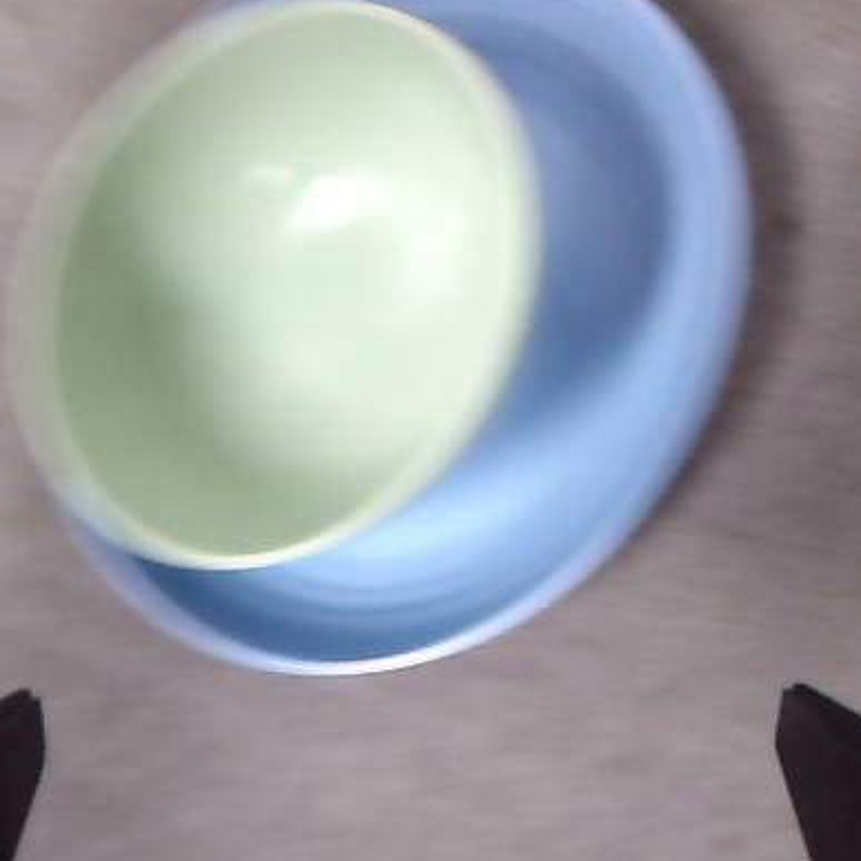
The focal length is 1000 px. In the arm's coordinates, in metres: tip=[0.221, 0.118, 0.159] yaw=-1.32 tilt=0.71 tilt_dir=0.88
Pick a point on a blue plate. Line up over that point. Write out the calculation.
Blue plate: pixel (592, 432)
Where the gripper would land: (665, 698)
Error right in the picture ≈ -0.014 m
Error up in the picture ≈ 0.067 m
Picture right, in the arm's axes = (cos(yaw), sin(yaw)) = (cos(-1.32), sin(-1.32)) = (0.248, -0.969)
Picture up, in the arm's axes = (-sin(yaw), cos(yaw)) = (0.969, 0.248)
Move = error right * picture right + error up * picture up = -0.014 * (0.248, -0.969) + 0.067 * (0.969, 0.248) = (0.061, 0.030) m
Target = tip + move = (0.221, 0.118) + (0.061, 0.030) = (0.282, 0.148) m
Length of the move = sqrt(0.061^2 + 0.030^2) = 0.068 m
Lined up before moving (within 0.02 m)? 0.068 >= 0.02, so no
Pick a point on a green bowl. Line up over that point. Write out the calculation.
Green bowl: pixel (281, 254)
Where the gripper would land: (665, 698)
Error right in the picture ≈ -0.096 m
Error up in the picture ≈ 0.121 m
Picture right, in the arm's axes = (cos(yaw), sin(yaw)) = (cos(-1.32), sin(-1.32)) = (0.248, -0.969)
Picture up, in the arm's axes = (-sin(yaw), cos(yaw)) = (0.969, 0.248)
Move = error right * picture right + error up * picture up = -0.096 * (0.248, -0.969) + 0.121 * (0.969, 0.248) = (0.093, 0.123) m
Target = tip + move = (0.221, 0.118) + (0.093, 0.123) = (0.314, 0.241) m
Length of the move = sqrt(0.093^2 + 0.123^2) = 0.154 m
Lined up before moving (within 0.02 m)? 0.154 >= 0.02, so no
